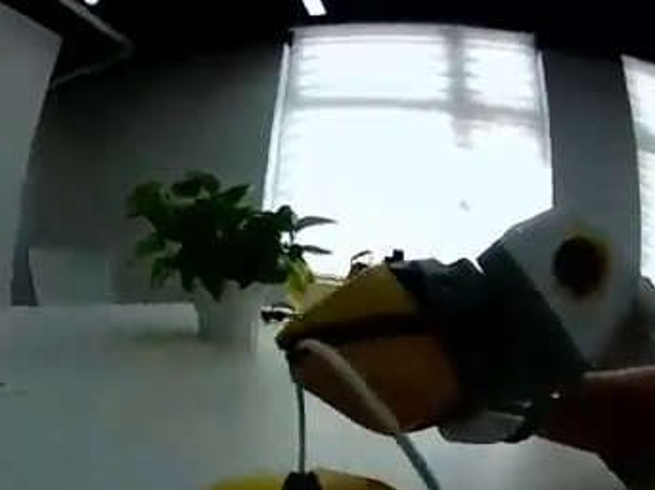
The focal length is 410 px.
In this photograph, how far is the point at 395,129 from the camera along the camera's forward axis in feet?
7.674

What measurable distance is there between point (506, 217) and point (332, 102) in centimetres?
126.0

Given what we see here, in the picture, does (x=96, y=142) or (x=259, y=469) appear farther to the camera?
(x=96, y=142)

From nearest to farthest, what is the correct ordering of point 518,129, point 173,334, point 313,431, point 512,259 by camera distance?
point 512,259, point 313,431, point 173,334, point 518,129

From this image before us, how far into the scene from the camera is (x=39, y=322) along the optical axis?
25.37 inches

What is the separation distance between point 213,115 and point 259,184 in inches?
25.05

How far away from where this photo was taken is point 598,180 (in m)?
1.973

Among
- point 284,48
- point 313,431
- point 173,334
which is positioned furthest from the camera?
point 284,48

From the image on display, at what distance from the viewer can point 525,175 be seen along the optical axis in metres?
2.126

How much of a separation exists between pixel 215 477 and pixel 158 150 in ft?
9.156

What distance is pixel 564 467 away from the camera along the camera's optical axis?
0.940 ft

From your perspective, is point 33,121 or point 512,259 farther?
point 33,121

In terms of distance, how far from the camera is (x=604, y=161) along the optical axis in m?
1.973

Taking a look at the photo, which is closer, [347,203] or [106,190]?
[347,203]

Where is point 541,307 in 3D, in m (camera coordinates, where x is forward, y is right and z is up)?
(0.158, 0.094, -0.025)

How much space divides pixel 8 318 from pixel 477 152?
2.293 metres

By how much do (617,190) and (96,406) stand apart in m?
2.581

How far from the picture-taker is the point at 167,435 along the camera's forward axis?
0.294 m

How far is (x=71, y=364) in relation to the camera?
1.418ft

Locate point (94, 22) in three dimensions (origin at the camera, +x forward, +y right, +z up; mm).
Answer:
(2232, -1605, 1664)

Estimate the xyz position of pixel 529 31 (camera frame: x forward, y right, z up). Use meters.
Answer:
(2.125, 1.324, 1.404)

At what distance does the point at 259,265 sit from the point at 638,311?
68.7 cm

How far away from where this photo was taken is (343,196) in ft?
7.775
